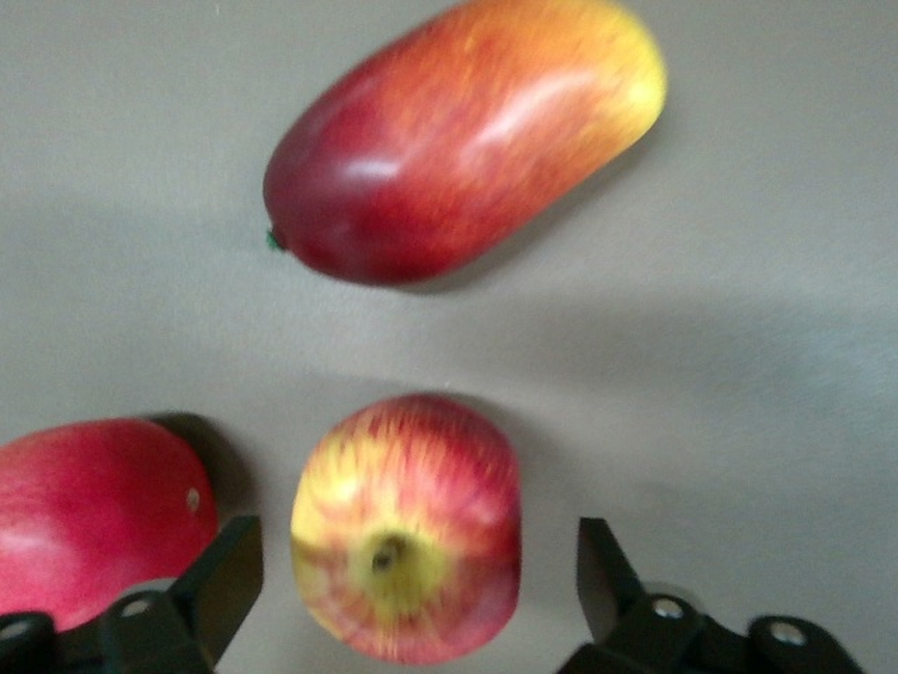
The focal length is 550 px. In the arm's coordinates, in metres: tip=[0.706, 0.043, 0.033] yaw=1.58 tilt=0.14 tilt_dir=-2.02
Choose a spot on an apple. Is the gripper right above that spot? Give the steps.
Apple: at (406, 528)
Spot straight below the gripper: (419, 548)
Gap right in the picture ≈ 0.002 m
Gap up in the picture ≈ 0.016 m
Picture right, in the arm's axes = (cos(yaw), sin(yaw)) = (cos(1.58), sin(1.58)) = (-0.009, 1.000)
Picture up, in the arm's axes = (-sin(yaw), cos(yaw)) = (-1.000, -0.009)
Move = gap right × picture right + gap up × picture up = 0.002 × (-0.009, 1.000) + 0.016 × (-1.000, -0.009) = (-0.016, 0.002) m
New position = tip + move = (0.706, 0.043) + (-0.016, 0.002) = (0.690, 0.045) m
Length of the move = √((-0.016)² + 0.002²) = 0.016 m
Lined up (within 0.02 m)? 0.016 < 0.02, so yes
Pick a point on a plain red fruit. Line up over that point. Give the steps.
Plain red fruit: at (94, 513)
Spot straight below the gripper: (419, 548)
Gap right in the picture ≈ -0.091 m
Gap up in the picture ≈ 0.015 m
Picture right, in the arm's axes = (cos(yaw), sin(yaw)) = (cos(1.58), sin(1.58)) = (-0.009, 1.000)
Picture up, in the arm's axes = (-sin(yaw), cos(yaw)) = (-1.000, -0.009)
Move = gap right × picture right + gap up × picture up = -0.091 × (-0.009, 1.000) + 0.015 × (-1.000, -0.009) = (-0.014, -0.091) m
New position = tip + move = (0.706, 0.043) + (-0.014, -0.091) = (0.692, -0.048) m
Length of the move = √((-0.014)² + (-0.091)²) = 0.092 m
Lined up before the move (within 0.02 m)? 0.092 ≥ 0.02, so no
